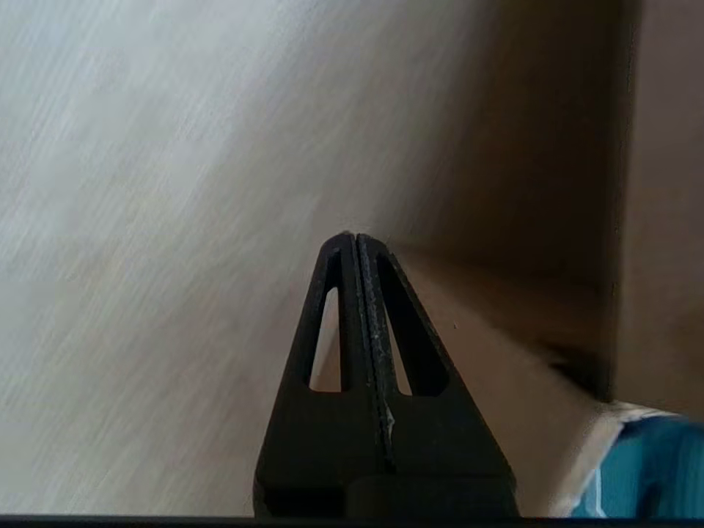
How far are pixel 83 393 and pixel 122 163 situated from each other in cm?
10.1

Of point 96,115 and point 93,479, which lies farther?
point 93,479

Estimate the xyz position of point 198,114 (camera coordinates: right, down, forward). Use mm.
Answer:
(-55, -53, 165)

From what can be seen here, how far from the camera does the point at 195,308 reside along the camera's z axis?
198mm

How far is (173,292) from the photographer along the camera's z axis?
0.625 feet

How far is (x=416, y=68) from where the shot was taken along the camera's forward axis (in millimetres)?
187

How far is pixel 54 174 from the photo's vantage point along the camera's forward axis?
154 mm

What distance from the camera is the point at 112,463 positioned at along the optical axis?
0.212m

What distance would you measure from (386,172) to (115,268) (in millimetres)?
115

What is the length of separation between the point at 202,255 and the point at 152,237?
0.069 feet

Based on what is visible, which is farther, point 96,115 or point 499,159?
point 499,159

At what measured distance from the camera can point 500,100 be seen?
207mm

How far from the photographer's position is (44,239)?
0.527 ft

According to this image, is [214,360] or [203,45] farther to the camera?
[214,360]

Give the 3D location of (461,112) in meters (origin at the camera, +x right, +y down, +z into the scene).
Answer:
(0.044, -0.062, 0.201)

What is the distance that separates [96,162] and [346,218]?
0.099m

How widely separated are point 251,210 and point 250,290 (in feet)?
0.125

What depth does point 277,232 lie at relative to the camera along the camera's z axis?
0.199m

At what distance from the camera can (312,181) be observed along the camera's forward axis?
19.2 cm

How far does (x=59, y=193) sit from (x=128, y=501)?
0.519 ft

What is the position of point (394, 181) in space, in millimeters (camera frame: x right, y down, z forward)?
(17, -35, 203)
